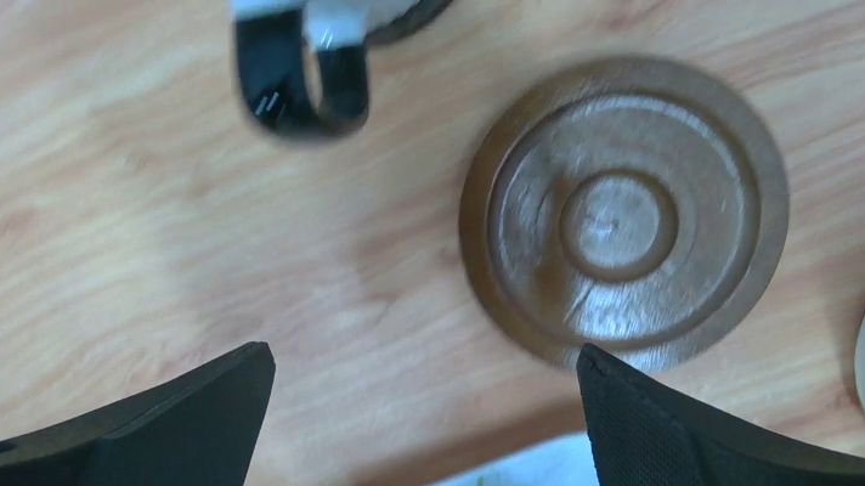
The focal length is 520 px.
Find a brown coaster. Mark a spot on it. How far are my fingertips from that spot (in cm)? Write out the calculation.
Where the fingertips would meet: pixel (419, 357), depth ~ 14.9 cm
Brown coaster: pixel (625, 212), depth ~ 18.6 cm
Forward = object depth - fingertip depth = 18.6 - 14.9 = 3.7 cm
Right of the fingertips ~ 7.2 cm
Down from the fingertips ~ -4.7 cm
Distance = sqrt(forward**2 + right**2 + down**2) = sqrt(3.7**2 + 7.2**2 + (-4.7)**2) = 9.4 cm
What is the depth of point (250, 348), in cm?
14.1
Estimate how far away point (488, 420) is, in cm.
21.2
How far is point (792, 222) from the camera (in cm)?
18.3
